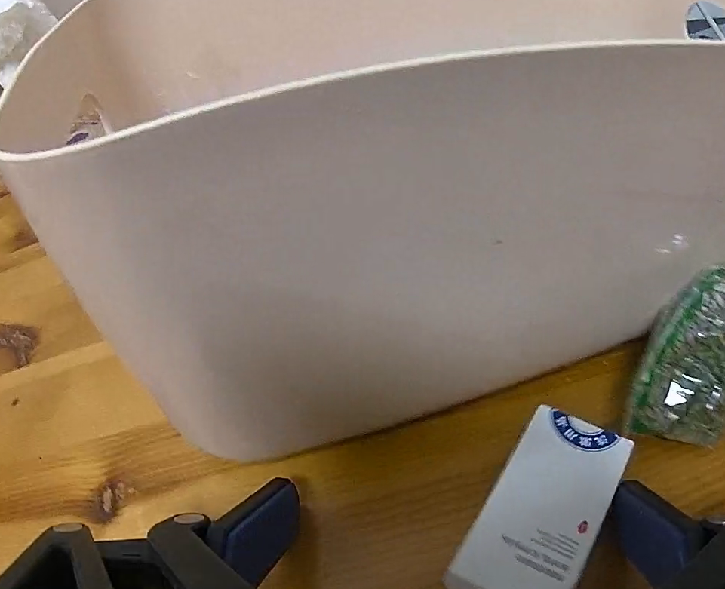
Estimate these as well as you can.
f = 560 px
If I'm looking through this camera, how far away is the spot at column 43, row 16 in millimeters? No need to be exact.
~408mm
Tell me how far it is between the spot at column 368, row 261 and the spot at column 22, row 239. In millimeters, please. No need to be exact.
~276mm
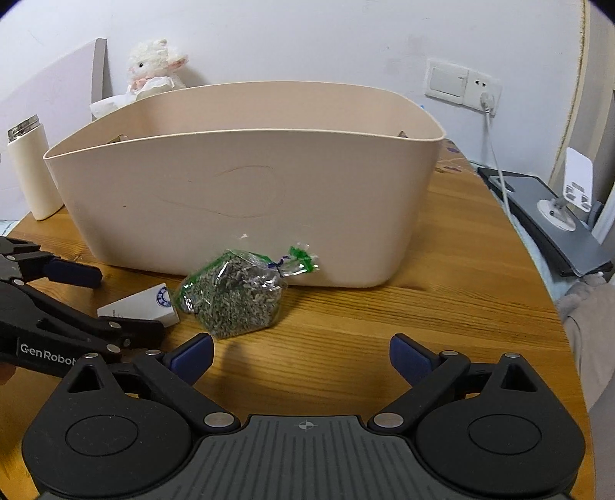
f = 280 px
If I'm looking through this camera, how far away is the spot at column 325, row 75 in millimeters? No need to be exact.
~503mm
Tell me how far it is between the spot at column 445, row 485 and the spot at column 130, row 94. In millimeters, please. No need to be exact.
~690mm
